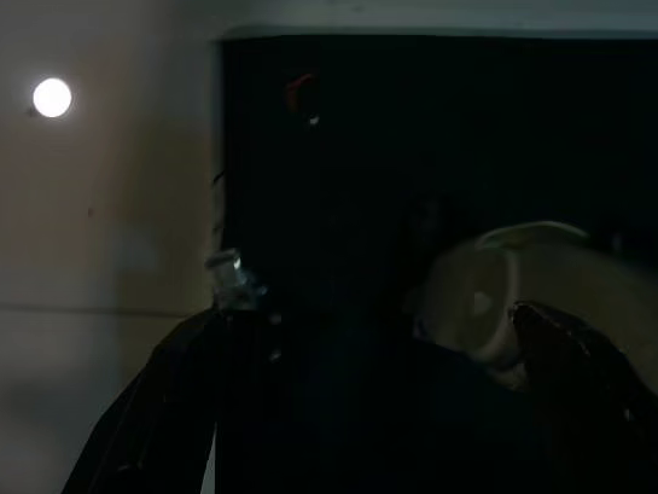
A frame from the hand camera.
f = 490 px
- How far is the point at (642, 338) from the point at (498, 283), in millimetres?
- 69 mm.
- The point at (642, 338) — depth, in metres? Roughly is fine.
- 0.18 m.
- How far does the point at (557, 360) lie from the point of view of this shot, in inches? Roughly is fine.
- 4 in.
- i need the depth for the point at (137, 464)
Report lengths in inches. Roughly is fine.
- 3 in.
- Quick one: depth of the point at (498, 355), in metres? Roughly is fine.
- 0.20 m.
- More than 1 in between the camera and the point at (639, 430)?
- Yes.
